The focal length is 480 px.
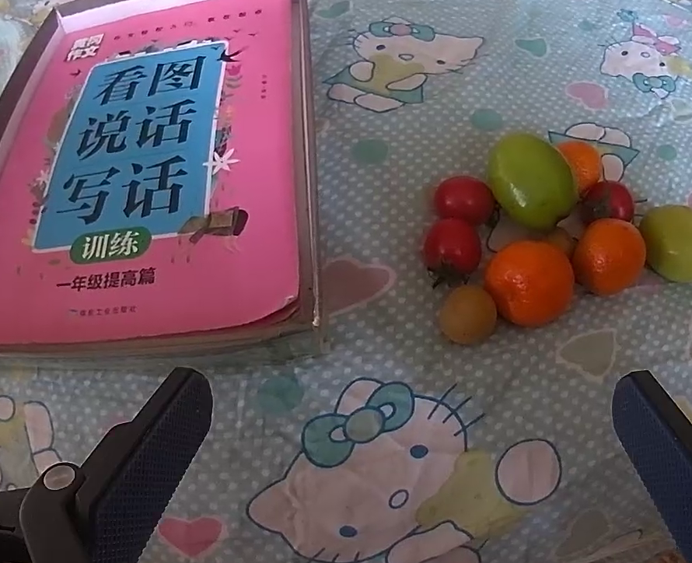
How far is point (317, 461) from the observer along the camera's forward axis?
196 millimetres

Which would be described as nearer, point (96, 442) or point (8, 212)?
point (96, 442)

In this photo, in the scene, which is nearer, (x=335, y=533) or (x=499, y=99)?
(x=335, y=533)

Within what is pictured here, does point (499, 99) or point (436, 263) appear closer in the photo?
point (436, 263)

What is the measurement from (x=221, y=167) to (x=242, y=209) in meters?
0.033

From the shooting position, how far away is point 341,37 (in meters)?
0.317

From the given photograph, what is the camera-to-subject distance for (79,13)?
12.59 inches

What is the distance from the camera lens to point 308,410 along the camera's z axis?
205mm

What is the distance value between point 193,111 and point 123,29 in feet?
0.464

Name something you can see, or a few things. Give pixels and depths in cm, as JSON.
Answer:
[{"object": "small brownish fruit", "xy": [467, 314], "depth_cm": 21.1}, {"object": "shallow tray", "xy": [306, 139], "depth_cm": 23.8}, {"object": "orange", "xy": [609, 256], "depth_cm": 20.8}, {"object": "pink book", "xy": [139, 178], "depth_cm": 25.7}, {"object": "blue cartoon-cat sheet", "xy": [505, 54], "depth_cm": 30.9}]

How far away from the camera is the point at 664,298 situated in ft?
0.714

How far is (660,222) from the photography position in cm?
21.7

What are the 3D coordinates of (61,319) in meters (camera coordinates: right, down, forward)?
(-0.149, 0.023, 0.218)

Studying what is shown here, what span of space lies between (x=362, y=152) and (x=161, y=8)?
9.21 inches

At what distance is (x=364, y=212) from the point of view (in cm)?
25.0

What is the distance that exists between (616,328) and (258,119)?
0.233 metres

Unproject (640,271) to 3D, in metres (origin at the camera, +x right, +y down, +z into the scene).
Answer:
(0.150, -0.002, 0.213)

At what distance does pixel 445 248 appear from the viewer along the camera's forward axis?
0.224 m
